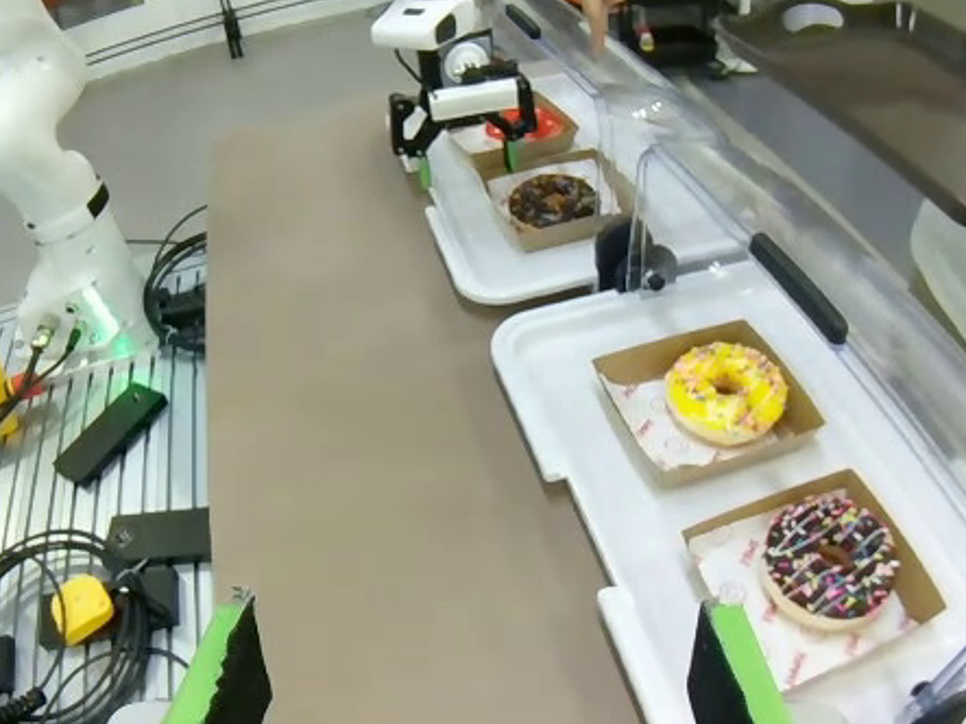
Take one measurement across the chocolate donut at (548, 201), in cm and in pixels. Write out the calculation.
Actual span ≈ 9.2 cm
Edge pixels: (509, 201), (596, 201)
Apparent span = 596 − 509 = 87 px
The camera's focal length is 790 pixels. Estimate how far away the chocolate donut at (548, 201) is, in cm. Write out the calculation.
Distance from the camera = focal length × actual span / apparent span = 790 × 9.2 / 87 = 83.5 cm
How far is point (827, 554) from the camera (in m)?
0.46
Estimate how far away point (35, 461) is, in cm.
88.5
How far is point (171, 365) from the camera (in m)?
0.97
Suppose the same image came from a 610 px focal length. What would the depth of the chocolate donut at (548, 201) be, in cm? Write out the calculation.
Distance from the camera = focal length × actual span / apparent span = 610 × 9.2 / 87 = 64.5 cm
